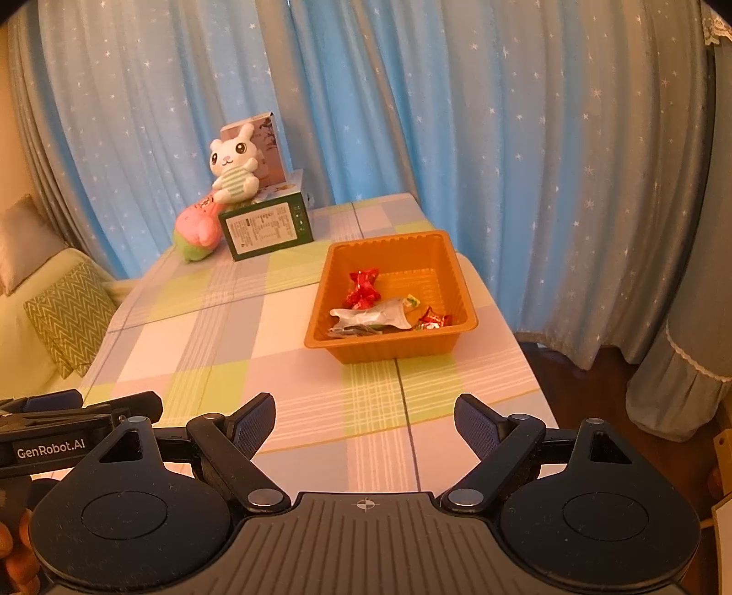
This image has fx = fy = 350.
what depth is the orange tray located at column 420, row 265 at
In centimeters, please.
I'd say 62.0 cm.

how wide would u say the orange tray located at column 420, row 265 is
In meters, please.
My estimate is 0.215 m.

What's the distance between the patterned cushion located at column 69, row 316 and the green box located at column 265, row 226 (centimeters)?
About 106.0 cm apart.

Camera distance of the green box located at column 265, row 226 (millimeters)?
I'd estimate 752 mm.

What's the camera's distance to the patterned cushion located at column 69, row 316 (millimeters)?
Looks like 1039 mm.

